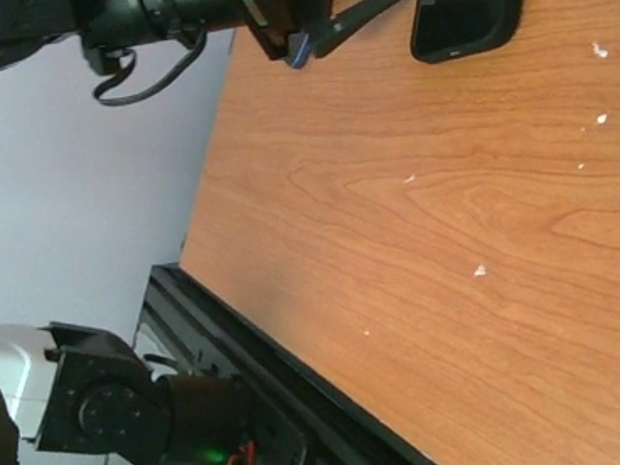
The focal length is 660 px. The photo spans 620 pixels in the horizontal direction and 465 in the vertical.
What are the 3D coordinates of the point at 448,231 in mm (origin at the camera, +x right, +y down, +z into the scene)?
(73, -1, 343)

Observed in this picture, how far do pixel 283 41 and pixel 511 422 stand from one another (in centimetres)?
25.3

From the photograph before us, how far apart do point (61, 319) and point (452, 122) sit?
53.5 cm

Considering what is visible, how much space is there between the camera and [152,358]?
0.646 metres

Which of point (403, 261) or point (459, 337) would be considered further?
point (403, 261)

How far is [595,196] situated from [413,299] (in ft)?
0.397

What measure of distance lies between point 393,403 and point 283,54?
0.727 feet

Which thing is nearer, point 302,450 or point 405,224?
point 405,224

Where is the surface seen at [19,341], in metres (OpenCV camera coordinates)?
(-0.174, 0.065, 0.402)

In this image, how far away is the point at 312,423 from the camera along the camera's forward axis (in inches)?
16.40

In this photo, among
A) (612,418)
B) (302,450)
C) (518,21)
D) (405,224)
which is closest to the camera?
(612,418)

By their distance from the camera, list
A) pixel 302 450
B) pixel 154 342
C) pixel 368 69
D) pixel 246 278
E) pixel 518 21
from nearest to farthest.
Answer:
pixel 518 21, pixel 302 450, pixel 368 69, pixel 246 278, pixel 154 342

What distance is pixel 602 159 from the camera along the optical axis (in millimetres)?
269

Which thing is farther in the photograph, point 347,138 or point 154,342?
point 154,342

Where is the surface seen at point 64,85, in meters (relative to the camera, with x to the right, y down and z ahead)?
(-0.253, -0.153, 0.681)

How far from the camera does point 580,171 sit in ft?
0.910

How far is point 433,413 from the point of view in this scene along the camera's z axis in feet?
1.088

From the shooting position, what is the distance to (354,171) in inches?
17.01

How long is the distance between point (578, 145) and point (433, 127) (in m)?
0.102

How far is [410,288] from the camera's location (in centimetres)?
36.3

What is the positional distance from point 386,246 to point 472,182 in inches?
2.91

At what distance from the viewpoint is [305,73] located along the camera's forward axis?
517 millimetres

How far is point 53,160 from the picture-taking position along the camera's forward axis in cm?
69.1
